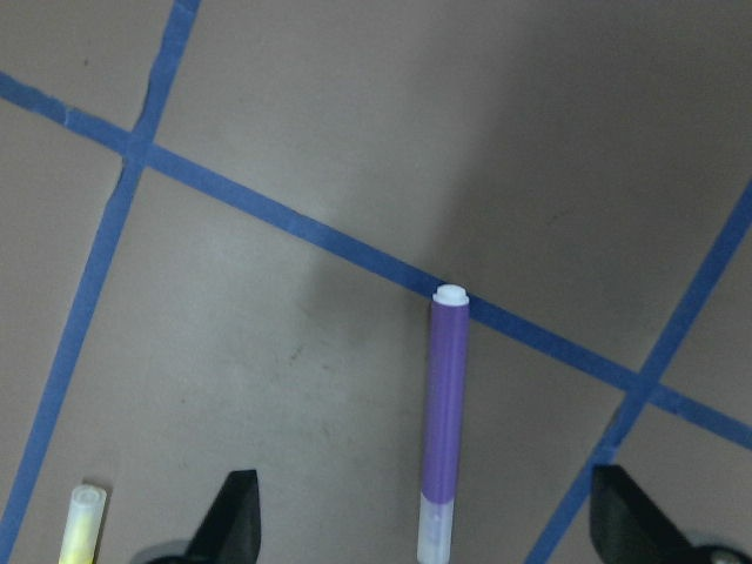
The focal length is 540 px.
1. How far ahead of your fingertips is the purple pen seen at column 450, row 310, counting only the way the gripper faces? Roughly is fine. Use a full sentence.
Depth-wise, along the approach, the purple pen seen at column 450, row 310 lies in front of the fingers by 6 cm.
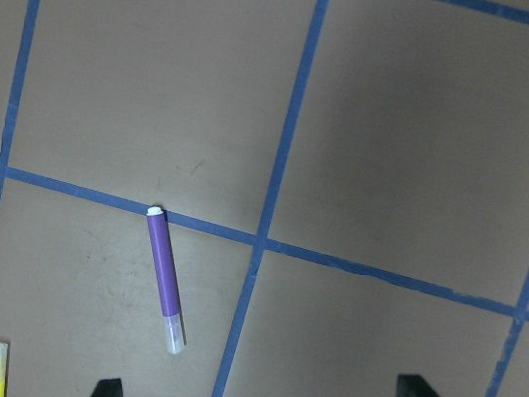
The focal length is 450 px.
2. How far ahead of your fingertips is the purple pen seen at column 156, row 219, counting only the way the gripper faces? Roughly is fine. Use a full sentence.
Depth-wise, along the approach, the purple pen seen at column 156, row 219 lies in front of the fingers by 24 cm.
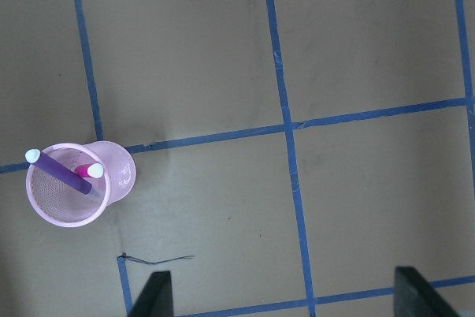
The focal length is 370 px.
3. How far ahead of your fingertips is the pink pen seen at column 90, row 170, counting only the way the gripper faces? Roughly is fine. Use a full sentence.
Depth-wise, along the approach, the pink pen seen at column 90, row 170 lies in front of the fingers by 21 cm.
